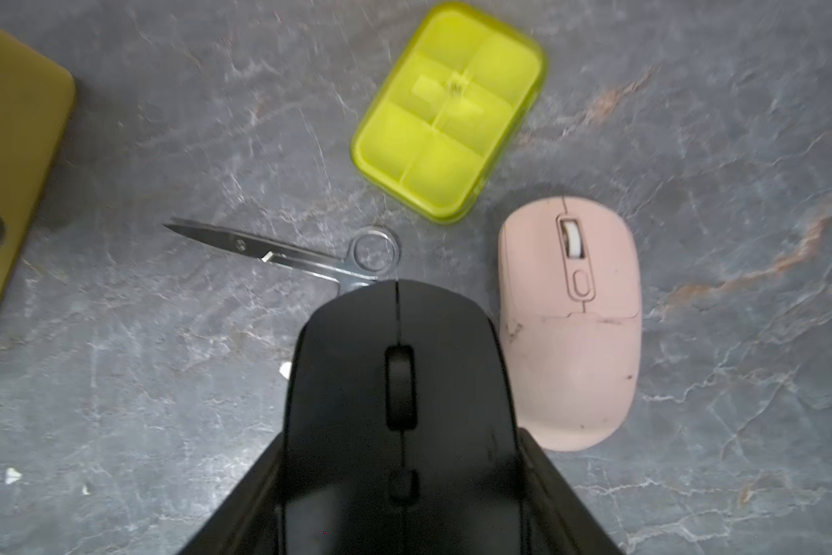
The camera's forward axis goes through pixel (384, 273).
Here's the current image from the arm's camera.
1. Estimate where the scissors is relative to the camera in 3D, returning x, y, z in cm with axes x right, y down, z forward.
-6.9, -0.4, 19.0
